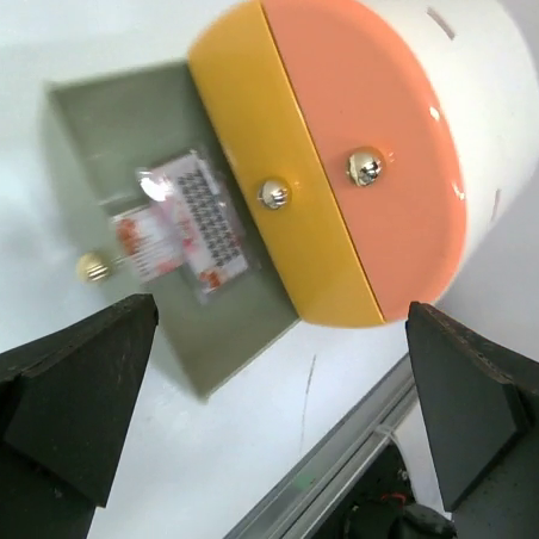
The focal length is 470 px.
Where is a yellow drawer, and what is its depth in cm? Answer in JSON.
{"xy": [234, 61], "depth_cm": 29.1}
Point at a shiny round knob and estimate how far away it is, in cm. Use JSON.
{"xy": [364, 163], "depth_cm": 26.4}
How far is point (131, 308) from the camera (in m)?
0.132
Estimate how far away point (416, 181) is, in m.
0.260
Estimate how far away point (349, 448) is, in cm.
53.6
